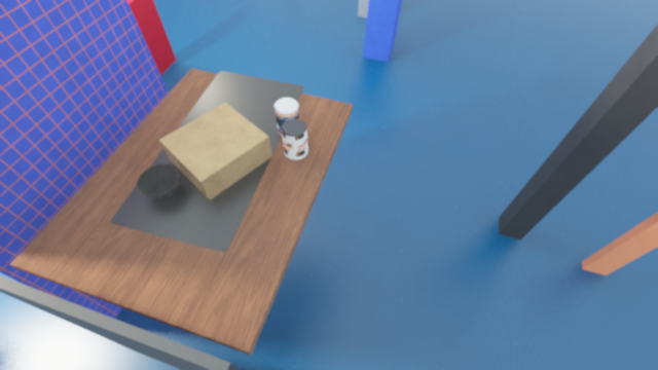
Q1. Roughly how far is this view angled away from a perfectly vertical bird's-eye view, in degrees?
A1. 36°

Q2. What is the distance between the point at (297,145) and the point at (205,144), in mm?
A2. 261 mm

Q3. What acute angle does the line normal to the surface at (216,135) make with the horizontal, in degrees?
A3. 90°

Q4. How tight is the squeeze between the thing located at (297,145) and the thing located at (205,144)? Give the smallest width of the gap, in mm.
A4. 38 mm

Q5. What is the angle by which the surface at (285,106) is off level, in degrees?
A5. 1°

